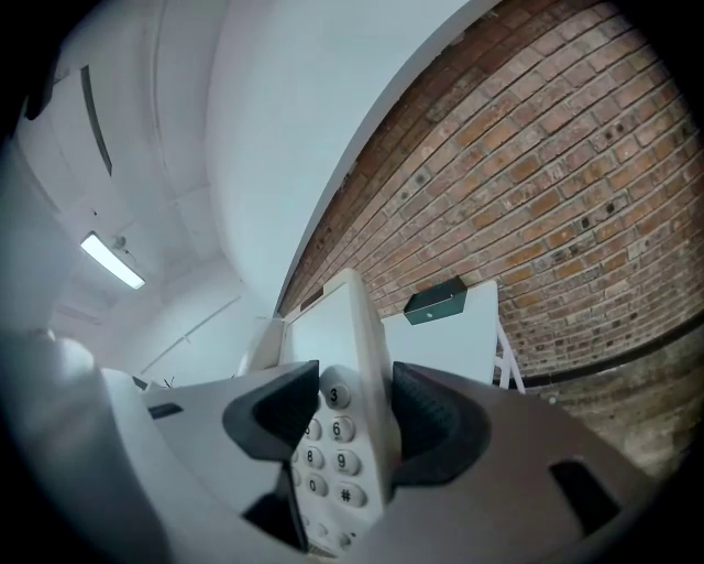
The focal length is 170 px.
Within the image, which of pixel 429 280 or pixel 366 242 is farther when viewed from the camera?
pixel 366 242

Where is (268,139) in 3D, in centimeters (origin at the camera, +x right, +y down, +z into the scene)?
(-42.1, -71.2, 62.7)

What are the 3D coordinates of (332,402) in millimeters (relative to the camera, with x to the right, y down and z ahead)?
(-13, 76, 91)

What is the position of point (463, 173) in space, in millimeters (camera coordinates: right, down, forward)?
(351, -344, 416)

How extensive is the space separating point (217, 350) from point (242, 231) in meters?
2.40

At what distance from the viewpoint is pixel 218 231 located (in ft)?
7.78

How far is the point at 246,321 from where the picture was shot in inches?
110.29

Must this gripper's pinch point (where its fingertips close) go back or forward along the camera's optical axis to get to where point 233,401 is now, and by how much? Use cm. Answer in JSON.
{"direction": "back", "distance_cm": 6.2}

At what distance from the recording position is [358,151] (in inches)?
20.55

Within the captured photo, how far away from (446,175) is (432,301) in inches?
17.86

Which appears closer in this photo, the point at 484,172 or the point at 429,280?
the point at 484,172

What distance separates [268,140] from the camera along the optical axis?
2.074 feet

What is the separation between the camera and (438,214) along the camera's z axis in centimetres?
54.0

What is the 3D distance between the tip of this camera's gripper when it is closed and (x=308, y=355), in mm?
31

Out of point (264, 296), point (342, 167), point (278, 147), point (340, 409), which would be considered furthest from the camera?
point (264, 296)

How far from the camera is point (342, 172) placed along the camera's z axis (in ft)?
1.94

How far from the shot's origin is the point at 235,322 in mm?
2719

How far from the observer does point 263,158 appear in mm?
724

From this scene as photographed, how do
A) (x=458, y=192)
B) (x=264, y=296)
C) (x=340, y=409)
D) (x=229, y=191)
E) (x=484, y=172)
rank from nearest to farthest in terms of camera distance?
(x=340, y=409), (x=484, y=172), (x=458, y=192), (x=229, y=191), (x=264, y=296)

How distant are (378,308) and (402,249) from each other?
0.46 m

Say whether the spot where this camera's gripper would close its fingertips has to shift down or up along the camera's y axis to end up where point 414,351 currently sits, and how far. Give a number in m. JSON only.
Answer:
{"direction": "down", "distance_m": 0.207}

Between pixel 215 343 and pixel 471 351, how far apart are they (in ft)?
11.97

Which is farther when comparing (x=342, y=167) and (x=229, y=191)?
(x=229, y=191)

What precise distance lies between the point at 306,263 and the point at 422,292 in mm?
927

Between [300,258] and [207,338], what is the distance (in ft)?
9.19

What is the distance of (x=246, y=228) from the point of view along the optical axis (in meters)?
1.39

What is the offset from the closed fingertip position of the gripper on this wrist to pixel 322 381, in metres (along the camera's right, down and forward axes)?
(-0.014, 0.015, -0.004)
